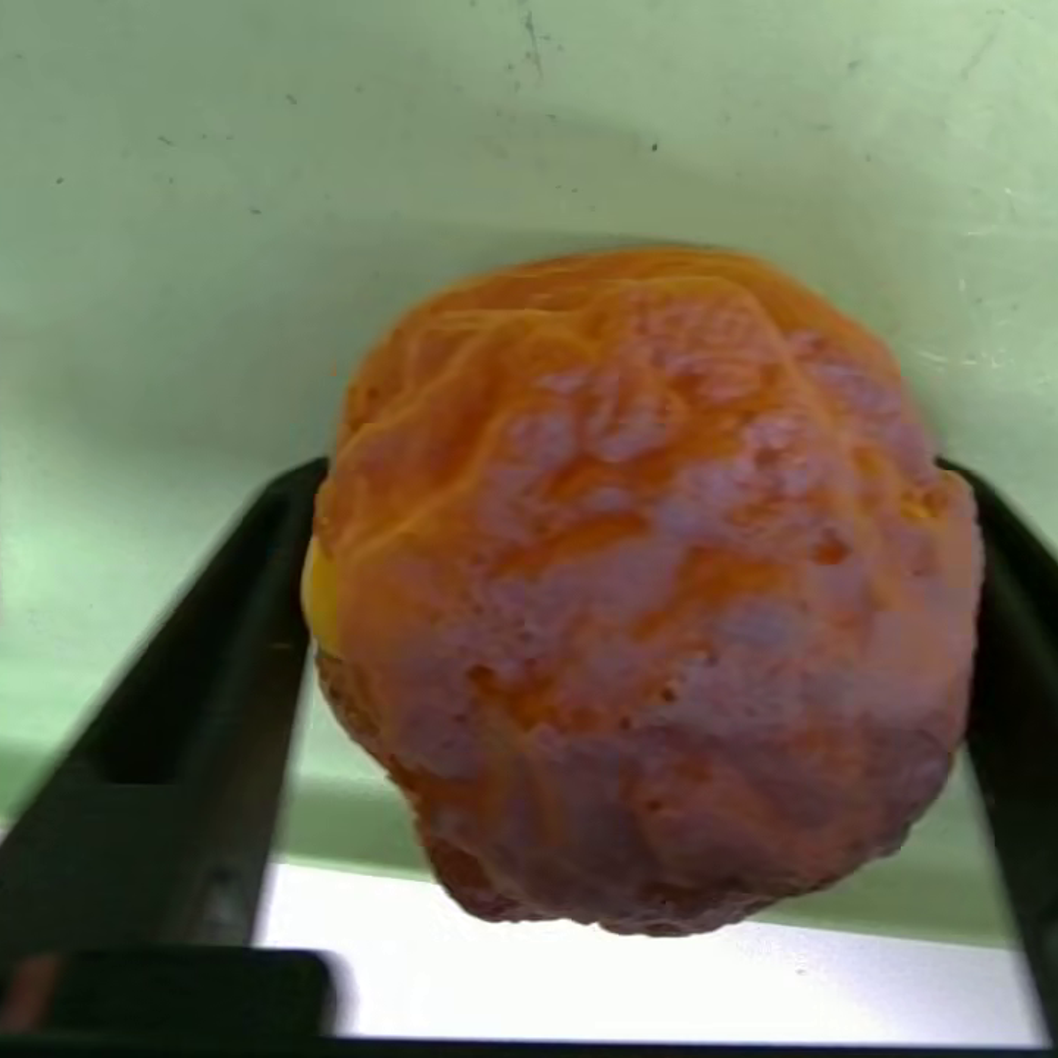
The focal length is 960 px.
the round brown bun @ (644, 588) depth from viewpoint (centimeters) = 7.2
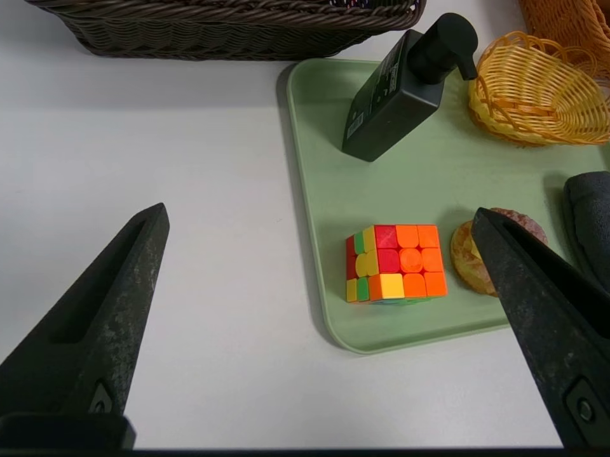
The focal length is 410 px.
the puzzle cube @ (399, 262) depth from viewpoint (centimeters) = 29.9
